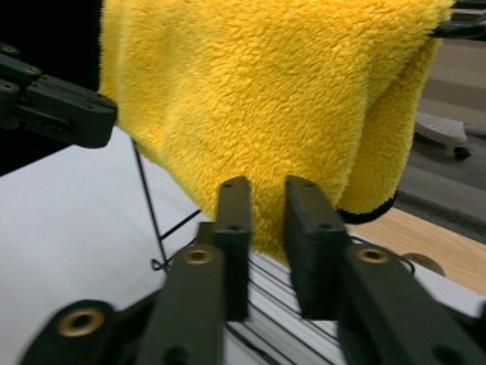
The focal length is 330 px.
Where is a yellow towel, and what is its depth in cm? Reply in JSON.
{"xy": [263, 88], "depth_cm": 11.1}
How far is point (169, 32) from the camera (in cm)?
15.1
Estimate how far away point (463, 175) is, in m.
1.471
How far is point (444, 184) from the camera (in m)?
1.431
